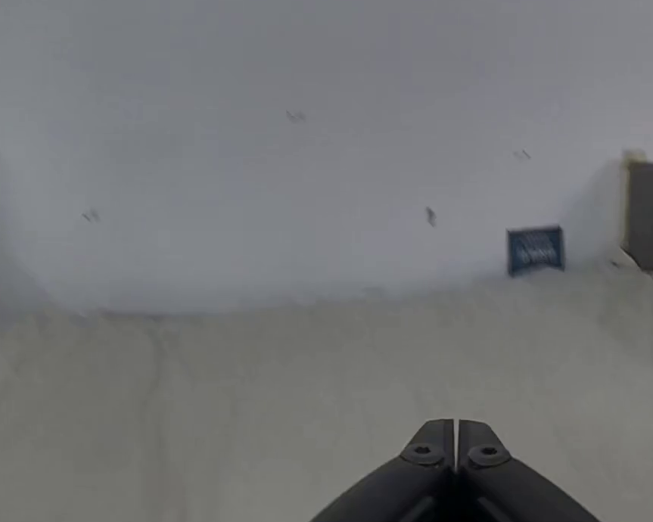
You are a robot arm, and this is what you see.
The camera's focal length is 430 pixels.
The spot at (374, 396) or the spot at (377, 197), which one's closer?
spot at (374, 396)
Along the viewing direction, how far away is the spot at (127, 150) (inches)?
44.5
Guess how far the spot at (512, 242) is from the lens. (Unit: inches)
44.9
